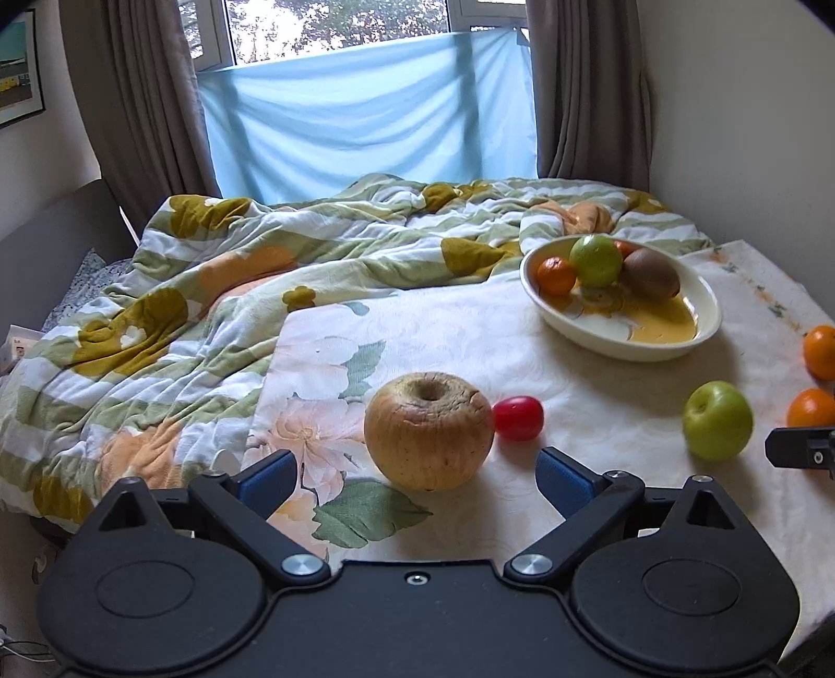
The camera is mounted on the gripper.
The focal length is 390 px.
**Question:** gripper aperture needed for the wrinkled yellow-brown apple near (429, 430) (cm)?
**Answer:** Around 7 cm, I'd say.

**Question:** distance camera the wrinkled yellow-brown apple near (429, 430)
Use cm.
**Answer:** It's 18 cm away.

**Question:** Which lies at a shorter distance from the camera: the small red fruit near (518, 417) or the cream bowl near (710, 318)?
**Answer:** I'd say the small red fruit.

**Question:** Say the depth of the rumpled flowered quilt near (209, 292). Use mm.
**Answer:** Somewhere near 766 mm.

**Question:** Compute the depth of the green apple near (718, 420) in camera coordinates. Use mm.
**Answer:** It's roughly 179 mm from the lens.

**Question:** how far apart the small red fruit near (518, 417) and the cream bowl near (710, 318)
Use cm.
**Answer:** Roughly 21 cm in a straight line.

